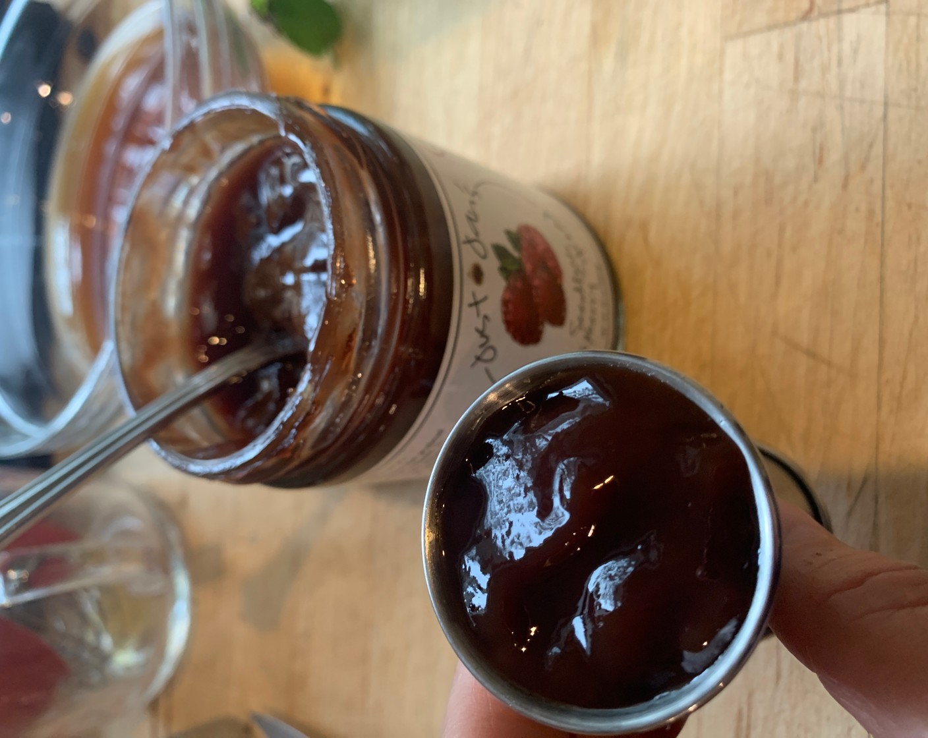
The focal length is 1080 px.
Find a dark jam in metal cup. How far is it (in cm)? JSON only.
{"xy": [598, 538], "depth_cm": 14.1}
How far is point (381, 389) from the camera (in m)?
0.167
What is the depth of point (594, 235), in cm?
20.4
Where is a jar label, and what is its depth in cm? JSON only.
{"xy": [503, 295], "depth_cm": 17.6}
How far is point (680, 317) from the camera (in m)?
0.193
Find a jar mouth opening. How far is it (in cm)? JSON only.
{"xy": [183, 285], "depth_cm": 20.0}
